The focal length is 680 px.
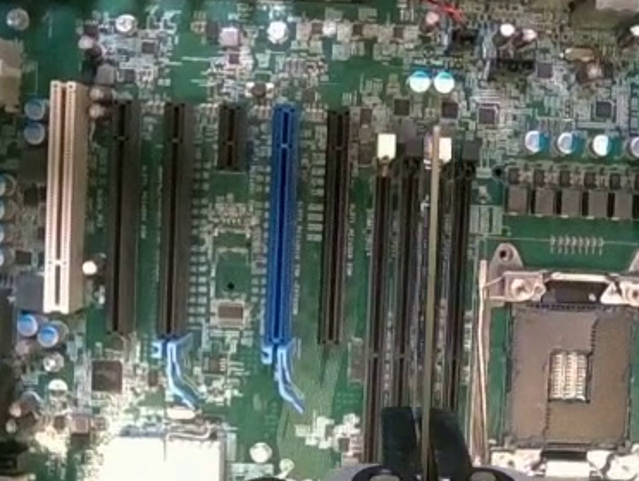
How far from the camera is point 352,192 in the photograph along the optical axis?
0.866ft

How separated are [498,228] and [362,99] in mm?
73

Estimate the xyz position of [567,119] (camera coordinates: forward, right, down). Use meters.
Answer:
(0.258, 0.097, -0.047)

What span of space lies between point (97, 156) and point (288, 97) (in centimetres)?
7.7

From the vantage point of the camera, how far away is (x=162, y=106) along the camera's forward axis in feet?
0.872

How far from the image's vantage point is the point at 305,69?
263mm

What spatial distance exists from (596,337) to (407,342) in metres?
0.075

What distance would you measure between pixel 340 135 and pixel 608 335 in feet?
0.431

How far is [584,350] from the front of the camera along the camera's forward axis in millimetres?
261

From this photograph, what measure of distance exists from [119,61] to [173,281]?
0.088 metres

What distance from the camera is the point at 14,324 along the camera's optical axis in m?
0.270

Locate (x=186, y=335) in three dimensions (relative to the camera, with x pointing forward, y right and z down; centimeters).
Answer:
(27.0, -5.1, 3.7)

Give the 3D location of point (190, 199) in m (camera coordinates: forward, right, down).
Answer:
(0.265, -0.049, -0.016)

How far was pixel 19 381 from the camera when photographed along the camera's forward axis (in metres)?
0.275

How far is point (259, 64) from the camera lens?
0.263 metres

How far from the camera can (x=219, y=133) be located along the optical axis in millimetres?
256

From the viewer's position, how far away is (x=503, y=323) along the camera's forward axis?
0.263m

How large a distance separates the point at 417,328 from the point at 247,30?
0.133 metres
